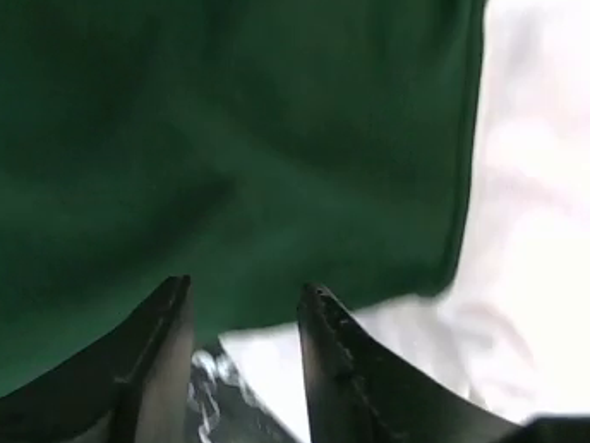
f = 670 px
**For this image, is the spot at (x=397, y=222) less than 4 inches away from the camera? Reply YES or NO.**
NO.

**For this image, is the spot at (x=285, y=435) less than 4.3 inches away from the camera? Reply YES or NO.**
NO.

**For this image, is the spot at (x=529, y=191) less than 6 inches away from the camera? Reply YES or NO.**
NO.

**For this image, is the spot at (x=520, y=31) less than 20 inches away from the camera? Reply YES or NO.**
YES.

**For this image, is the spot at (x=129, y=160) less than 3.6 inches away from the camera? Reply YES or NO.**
NO.

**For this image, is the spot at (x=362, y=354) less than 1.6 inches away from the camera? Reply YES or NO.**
NO.

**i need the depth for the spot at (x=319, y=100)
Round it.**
7 inches.

